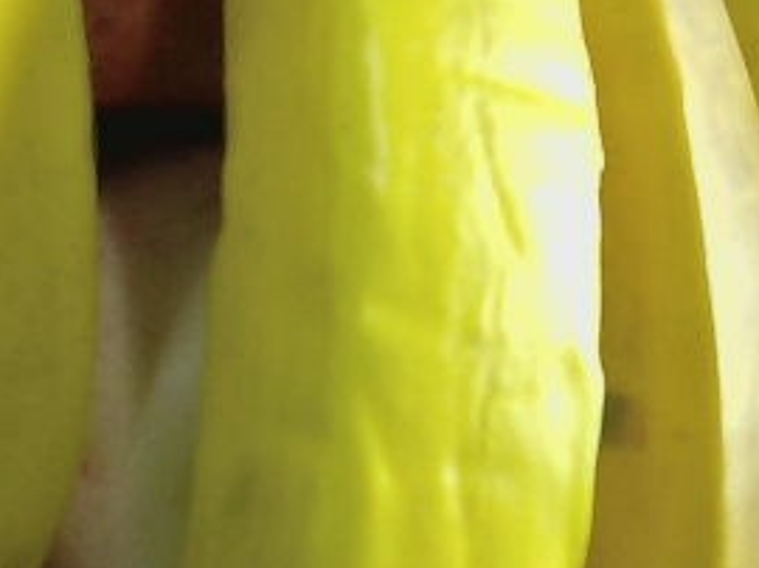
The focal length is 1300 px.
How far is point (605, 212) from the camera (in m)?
0.139
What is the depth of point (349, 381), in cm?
10.9
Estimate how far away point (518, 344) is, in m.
0.111
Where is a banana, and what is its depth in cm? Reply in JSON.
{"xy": [403, 344], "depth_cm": 10.9}
